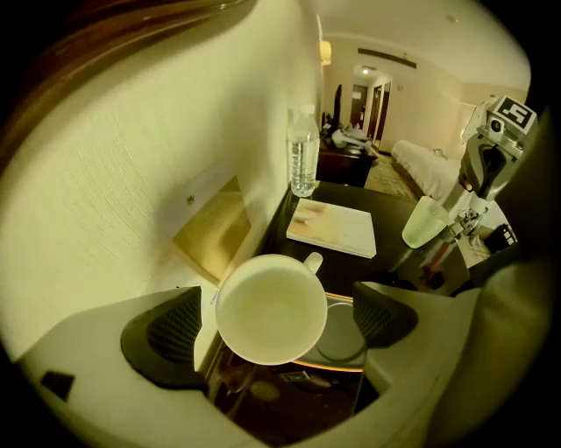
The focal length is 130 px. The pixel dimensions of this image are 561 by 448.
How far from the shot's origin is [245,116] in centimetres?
14.2

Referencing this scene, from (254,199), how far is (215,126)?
127 mm

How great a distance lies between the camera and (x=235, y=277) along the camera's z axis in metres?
0.109

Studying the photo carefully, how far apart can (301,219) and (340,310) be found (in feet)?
0.611

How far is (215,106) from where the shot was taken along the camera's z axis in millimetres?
96

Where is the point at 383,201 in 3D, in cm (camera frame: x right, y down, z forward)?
(33.1, -6.3, 34.2)

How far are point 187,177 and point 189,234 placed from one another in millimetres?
50

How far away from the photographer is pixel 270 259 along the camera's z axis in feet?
0.386

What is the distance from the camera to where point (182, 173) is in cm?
8.9

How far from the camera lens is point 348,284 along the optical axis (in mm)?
196

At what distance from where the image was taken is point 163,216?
0.081 metres

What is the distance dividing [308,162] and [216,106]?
233mm

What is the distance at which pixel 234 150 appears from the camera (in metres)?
0.142

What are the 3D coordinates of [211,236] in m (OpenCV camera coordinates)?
(-0.070, 0.016, 0.136)

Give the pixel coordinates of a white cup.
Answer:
(271, 307)

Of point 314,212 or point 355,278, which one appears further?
point 314,212

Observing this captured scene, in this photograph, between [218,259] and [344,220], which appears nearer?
[218,259]

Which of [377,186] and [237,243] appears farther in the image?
[377,186]
